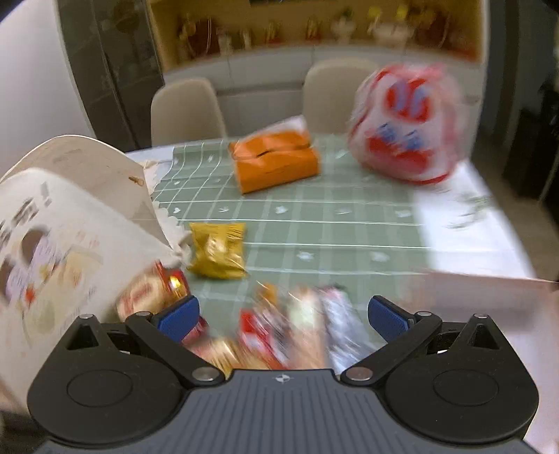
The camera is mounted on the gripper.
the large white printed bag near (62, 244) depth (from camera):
0.254 m
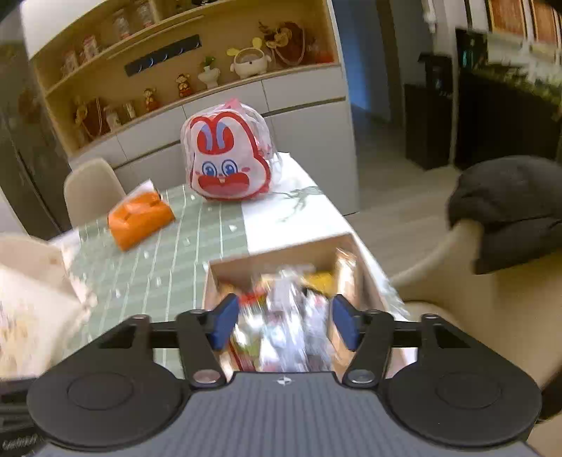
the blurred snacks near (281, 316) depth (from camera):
0.259 m
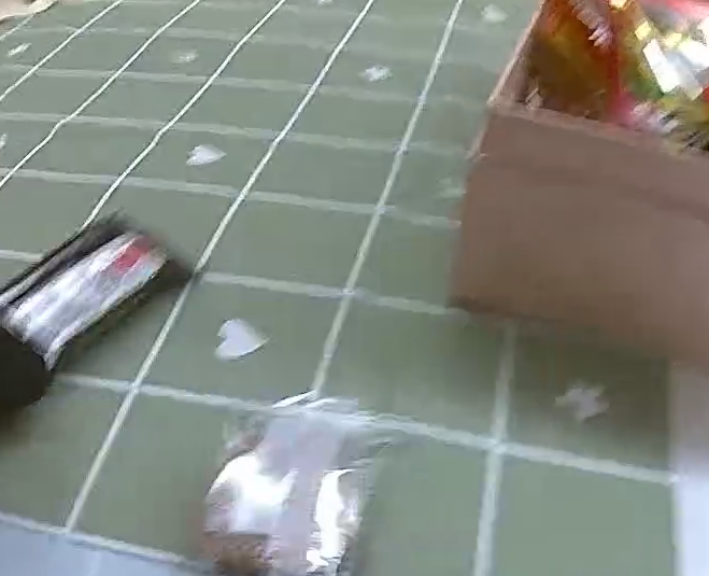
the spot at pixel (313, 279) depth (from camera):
0.255 m
